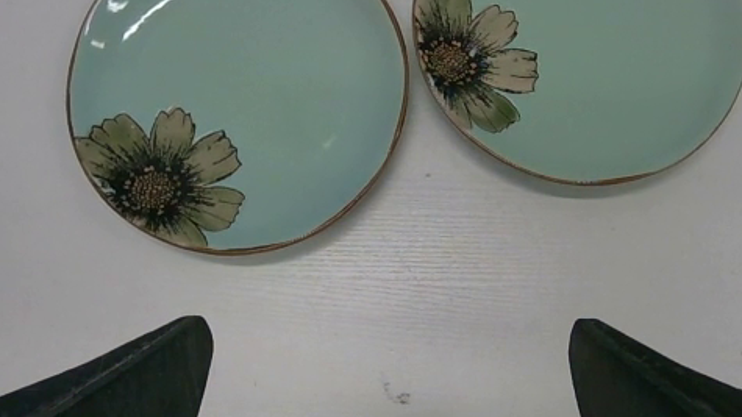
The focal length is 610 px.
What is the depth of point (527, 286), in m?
0.35
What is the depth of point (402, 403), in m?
0.34
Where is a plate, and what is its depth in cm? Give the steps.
Pixel: (239, 74)
Opposite edges: (69, 74), (405, 107)
Apparent size = √((405 − 69)² + (107 − 74)²) = 338 px
Actual size ≈ 19.6 cm
Depth = focal length × actual size / apparent size = 610 × 19.6 / 338 = 35.4 cm
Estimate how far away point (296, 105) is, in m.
0.36
